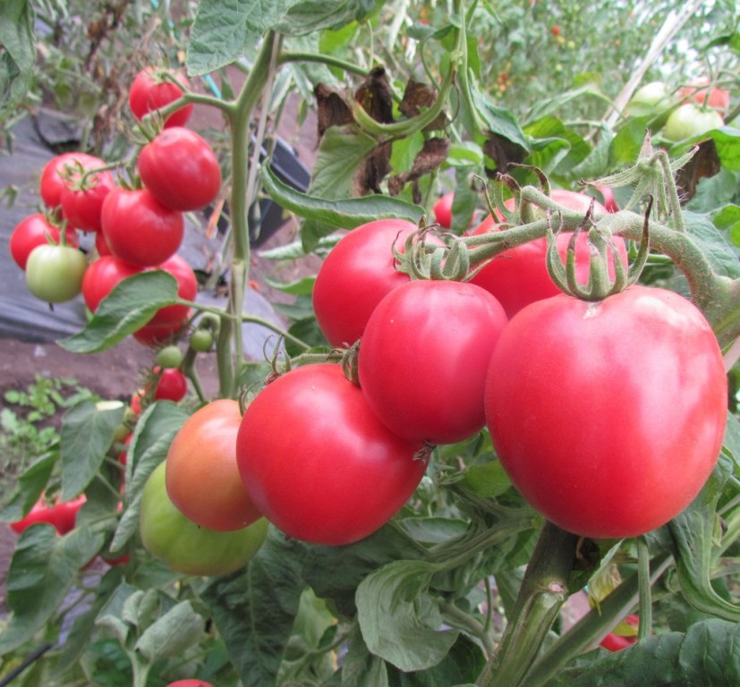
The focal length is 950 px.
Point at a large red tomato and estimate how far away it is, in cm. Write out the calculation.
Position in the image: (608, 409)
Edges: (584, 536), (631, 287)
Span in pixels = sqrt((631 - 584)^2 + (536 - 287)^2) = 253 px
Actual span ≈ 8.2 cm
Distance = focal length * actual span / span in pixels = 950 * 8.2 / 253 = 30.8 cm
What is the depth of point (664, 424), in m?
0.302
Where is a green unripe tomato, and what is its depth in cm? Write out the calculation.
Position in the image: (191, 536)
Edges: (140, 511), (247, 562)
Span in pixels = sqrt((247 - 140)^2 + (562 - 511)^2) = 119 px
Actual span ≈ 5.9 cm
Distance = focal length * actual span / span in pixels = 950 * 5.9 / 119 = 47.1 cm
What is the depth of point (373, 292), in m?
0.375
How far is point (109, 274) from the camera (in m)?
0.695
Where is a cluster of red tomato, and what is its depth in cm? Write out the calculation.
Position in the image: (123, 213)
Edges: (58, 301), (190, 106)
Span in pixels = sqrt((190 - 58)^2 + (301 - 106)^2) = 235 px
Actual span ≈ 17.2 cm
Distance = focal length * actual span / span in pixels = 950 * 17.2 / 235 = 69.5 cm
